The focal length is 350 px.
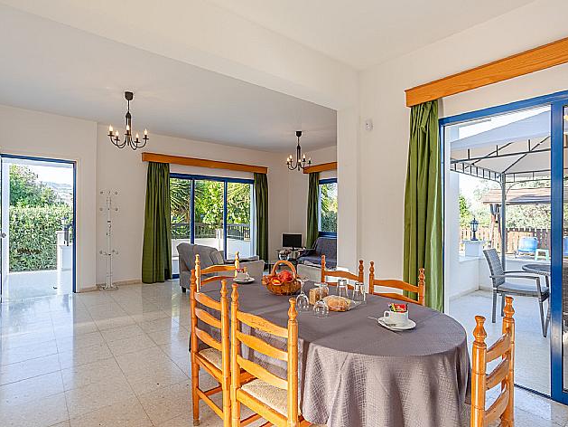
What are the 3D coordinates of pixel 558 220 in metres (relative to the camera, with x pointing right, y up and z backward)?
(2.00, -0.05, -2.54)

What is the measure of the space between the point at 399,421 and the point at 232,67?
2.58 metres

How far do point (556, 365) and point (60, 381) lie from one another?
3.82 meters

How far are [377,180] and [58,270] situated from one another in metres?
7.35

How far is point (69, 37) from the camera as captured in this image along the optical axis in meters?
3.08

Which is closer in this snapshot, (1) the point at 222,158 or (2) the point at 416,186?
(2) the point at 416,186

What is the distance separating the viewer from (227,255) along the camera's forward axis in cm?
836

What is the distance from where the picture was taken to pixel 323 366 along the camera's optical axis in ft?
4.94

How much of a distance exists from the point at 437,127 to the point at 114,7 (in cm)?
265

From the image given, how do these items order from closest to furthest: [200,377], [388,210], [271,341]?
[271,341] → [200,377] → [388,210]

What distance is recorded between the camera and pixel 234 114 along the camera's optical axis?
18.0 feet

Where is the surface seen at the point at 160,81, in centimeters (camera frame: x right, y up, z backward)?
(-149, 158, -414)

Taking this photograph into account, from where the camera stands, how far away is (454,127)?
3.25 m

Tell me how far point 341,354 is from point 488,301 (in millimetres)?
3701

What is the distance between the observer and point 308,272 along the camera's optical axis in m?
3.91

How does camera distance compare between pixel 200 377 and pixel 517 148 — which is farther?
pixel 517 148

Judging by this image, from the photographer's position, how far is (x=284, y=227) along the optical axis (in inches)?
363

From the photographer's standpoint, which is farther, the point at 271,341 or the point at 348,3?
the point at 348,3

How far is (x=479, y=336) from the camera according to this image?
4.11 feet

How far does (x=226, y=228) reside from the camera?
8276 millimetres

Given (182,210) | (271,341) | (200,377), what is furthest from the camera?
(182,210)

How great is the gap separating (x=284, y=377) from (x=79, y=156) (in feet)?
18.7

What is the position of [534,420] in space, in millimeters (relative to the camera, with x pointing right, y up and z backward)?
(1660, -1370, -2312)
